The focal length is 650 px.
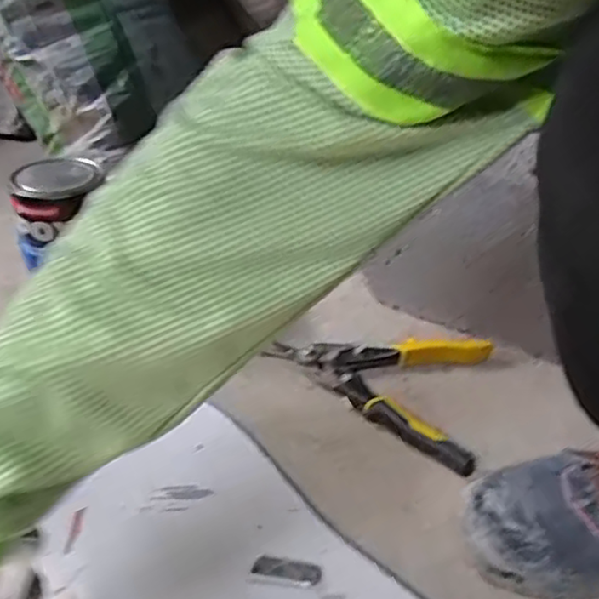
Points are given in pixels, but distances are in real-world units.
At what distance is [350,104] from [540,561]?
1.184 ft

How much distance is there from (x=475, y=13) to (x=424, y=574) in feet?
1.299

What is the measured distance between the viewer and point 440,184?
12.20 inches

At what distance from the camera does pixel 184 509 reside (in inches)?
20.73

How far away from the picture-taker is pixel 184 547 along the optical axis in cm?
49.9

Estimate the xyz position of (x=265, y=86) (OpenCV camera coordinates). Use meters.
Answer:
(-0.015, -0.094, 0.283)

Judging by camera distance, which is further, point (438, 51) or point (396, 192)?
point (396, 192)

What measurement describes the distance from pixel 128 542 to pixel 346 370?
0.252 m

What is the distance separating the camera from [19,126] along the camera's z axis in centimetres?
107.0

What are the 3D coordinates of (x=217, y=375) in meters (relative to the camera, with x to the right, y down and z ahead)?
(-0.039, 0.036, 0.312)

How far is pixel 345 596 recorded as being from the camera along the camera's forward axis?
0.471m

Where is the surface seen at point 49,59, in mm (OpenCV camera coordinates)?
(-336, -323, 867)

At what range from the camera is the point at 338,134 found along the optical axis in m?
0.282

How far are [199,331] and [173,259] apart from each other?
34 millimetres

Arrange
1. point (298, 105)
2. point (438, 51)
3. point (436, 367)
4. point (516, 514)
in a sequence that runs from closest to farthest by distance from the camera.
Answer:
point (438, 51) → point (298, 105) → point (516, 514) → point (436, 367)

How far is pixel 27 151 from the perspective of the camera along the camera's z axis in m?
1.070

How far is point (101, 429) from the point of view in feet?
0.953

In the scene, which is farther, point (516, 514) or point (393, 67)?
point (516, 514)

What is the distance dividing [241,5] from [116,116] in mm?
431

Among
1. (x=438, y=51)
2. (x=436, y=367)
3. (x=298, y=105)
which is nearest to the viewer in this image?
(x=438, y=51)

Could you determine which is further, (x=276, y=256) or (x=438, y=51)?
(x=276, y=256)

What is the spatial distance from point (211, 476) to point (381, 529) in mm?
144

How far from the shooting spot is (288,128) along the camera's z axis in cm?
28.0
